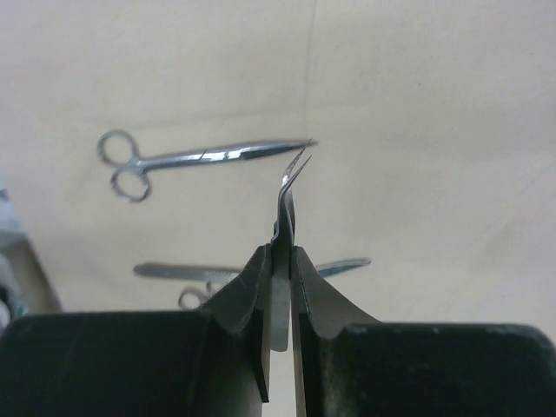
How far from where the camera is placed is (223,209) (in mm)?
250

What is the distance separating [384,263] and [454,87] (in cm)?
12.1

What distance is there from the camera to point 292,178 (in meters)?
0.224

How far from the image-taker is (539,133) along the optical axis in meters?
0.188

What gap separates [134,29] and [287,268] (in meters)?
0.176

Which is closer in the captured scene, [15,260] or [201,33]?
[201,33]

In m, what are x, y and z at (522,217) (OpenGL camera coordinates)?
(0.147, -0.002, -0.209)

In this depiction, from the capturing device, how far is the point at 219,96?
8.49 inches

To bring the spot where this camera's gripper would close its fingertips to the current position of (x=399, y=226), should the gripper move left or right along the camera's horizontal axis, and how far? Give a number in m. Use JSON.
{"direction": "right", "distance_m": 0.078}

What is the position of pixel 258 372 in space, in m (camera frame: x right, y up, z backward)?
(-0.007, -0.040, -0.086)

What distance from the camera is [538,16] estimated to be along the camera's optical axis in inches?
6.58

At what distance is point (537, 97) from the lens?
181mm

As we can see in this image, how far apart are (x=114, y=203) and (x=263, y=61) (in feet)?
0.529

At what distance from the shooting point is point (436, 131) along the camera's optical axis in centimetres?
19.9

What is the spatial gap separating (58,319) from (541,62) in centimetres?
22.8

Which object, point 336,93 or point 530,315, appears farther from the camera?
point 530,315

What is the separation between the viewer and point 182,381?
0.034 metres

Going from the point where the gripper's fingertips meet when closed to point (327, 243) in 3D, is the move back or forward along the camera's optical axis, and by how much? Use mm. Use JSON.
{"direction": "forward", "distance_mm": 95}

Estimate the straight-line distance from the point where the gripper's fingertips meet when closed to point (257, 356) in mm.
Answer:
71

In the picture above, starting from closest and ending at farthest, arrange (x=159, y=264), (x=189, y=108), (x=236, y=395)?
(x=236, y=395)
(x=189, y=108)
(x=159, y=264)

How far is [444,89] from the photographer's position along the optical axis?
0.619 feet

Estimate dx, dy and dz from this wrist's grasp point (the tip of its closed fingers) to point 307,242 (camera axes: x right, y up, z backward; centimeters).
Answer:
(1.7, -0.3, -9.8)

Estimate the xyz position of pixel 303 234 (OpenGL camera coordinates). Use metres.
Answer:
(0.013, -0.015, -0.246)

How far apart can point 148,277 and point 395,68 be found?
247 mm

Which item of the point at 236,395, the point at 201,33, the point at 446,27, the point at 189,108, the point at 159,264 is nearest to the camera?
the point at 236,395

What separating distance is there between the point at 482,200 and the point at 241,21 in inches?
7.09

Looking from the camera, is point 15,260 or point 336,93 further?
point 15,260
